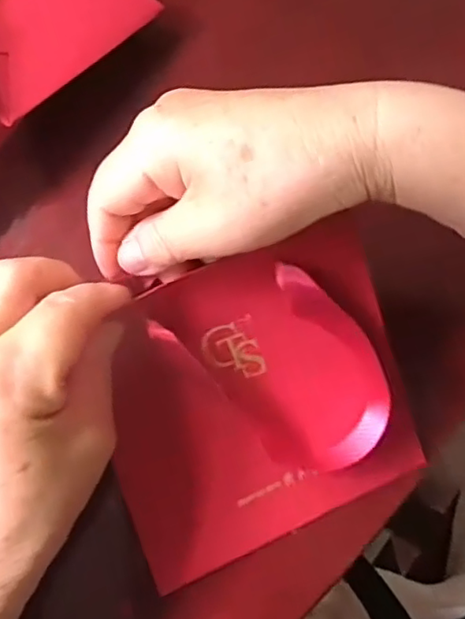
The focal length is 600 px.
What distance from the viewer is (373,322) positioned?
0.940 ft

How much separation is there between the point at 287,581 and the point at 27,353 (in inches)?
6.70

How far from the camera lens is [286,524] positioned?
0.300 metres

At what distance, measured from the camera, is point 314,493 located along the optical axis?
0.303 metres

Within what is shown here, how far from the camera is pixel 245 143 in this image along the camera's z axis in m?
0.199

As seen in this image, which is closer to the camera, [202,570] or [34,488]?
[34,488]

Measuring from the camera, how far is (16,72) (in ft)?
0.980

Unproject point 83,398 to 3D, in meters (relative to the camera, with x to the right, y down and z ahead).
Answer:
(-0.056, 0.032, 0.224)

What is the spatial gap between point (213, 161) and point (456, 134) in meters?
0.081

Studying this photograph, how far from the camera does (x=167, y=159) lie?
206 millimetres

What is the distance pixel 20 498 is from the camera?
20.5 centimetres

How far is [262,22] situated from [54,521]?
12.89 inches

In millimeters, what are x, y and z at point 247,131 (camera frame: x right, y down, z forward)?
(5, -61, 199)

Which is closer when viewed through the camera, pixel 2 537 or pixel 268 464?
pixel 2 537

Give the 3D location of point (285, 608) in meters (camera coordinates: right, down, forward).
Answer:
(0.022, 0.131, 0.297)

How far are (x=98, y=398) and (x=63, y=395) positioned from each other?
0.082ft

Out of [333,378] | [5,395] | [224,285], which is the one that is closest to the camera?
[5,395]

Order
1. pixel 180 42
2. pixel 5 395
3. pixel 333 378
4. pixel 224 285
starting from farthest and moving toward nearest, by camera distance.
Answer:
pixel 180 42 → pixel 333 378 → pixel 224 285 → pixel 5 395

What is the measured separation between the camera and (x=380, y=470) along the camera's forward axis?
0.308m

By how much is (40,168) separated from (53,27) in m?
0.087

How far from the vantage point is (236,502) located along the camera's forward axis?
29.5 centimetres

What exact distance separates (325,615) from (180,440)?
0.335 metres

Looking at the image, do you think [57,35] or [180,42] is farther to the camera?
[180,42]
